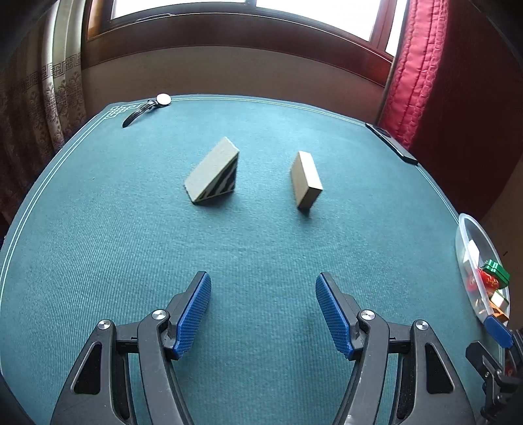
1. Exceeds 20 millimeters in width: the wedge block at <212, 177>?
Yes
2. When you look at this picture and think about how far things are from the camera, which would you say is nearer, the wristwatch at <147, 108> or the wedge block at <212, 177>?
wedge block
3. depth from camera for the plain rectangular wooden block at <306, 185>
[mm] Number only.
172
